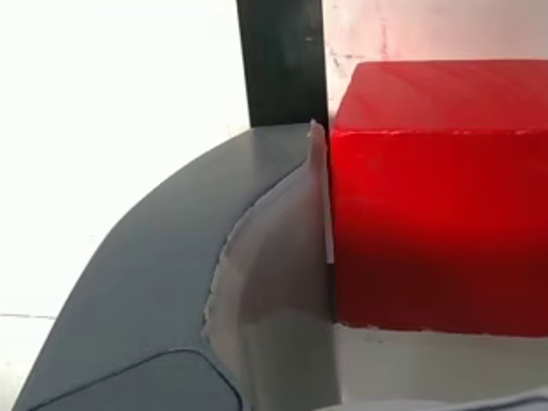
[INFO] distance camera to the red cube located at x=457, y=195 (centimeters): 11
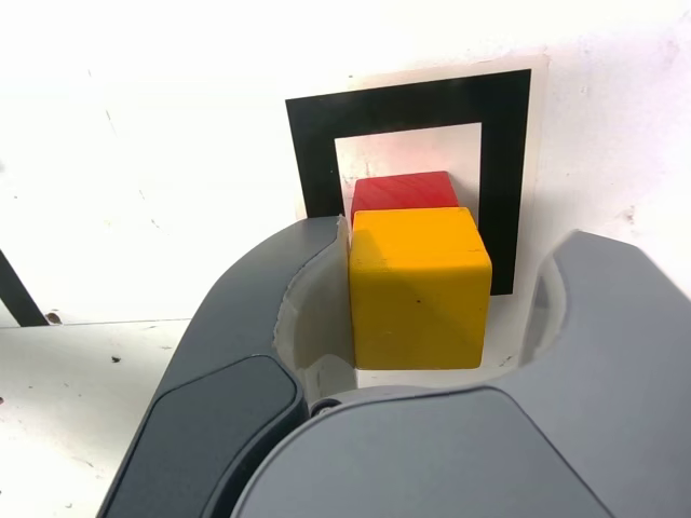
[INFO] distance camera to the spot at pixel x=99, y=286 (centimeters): 23
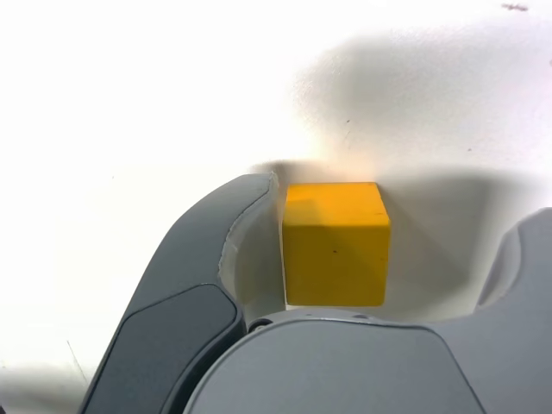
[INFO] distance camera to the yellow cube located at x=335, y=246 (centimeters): 12
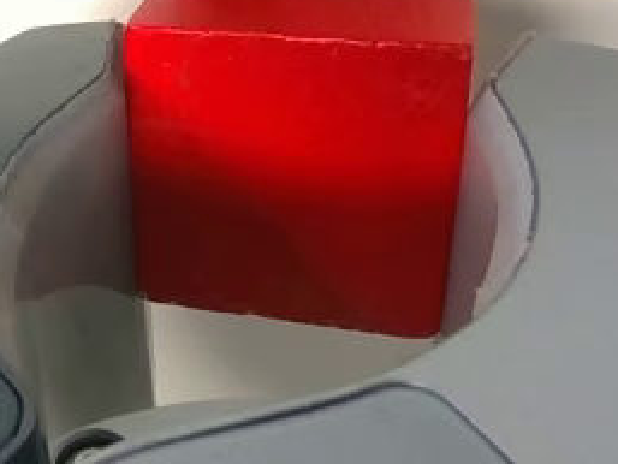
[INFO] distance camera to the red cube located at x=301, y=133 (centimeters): 11
